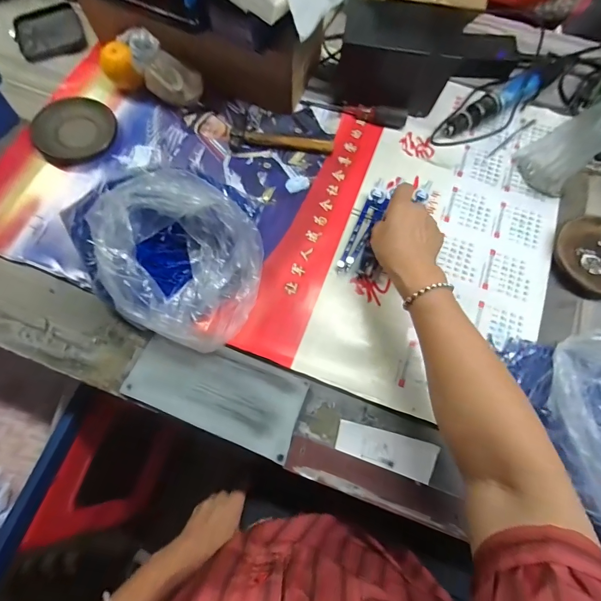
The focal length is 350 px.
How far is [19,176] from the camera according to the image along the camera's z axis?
1.634ft

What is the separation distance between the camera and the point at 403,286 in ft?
1.177

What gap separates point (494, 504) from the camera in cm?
26.7

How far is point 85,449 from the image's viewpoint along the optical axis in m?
0.592

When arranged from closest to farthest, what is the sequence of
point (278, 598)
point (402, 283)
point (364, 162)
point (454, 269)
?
point (278, 598) → point (402, 283) → point (454, 269) → point (364, 162)

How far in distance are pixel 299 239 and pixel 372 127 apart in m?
0.230

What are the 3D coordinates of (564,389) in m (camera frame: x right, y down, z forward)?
(0.261, 0.088, 0.343)

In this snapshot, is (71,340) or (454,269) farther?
(454,269)

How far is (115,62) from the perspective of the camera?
525 millimetres

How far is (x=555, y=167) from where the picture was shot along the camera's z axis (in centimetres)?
47.1

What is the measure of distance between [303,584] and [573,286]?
1.532 ft

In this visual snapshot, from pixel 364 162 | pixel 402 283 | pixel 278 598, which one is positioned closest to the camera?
pixel 278 598

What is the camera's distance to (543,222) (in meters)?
0.495

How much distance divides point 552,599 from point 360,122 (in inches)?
22.66

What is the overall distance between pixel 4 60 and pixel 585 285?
939 millimetres

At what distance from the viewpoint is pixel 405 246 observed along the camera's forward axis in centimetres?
37.9

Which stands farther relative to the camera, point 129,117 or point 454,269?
point 129,117

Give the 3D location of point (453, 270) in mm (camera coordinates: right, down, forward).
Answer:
(207, -40, 471)

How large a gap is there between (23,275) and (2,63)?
1.296 feet

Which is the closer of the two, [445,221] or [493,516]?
[493,516]

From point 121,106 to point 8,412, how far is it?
20.39 inches

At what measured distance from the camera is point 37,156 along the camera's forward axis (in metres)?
0.505

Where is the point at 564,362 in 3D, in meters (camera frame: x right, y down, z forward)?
(0.268, 0.063, 0.353)
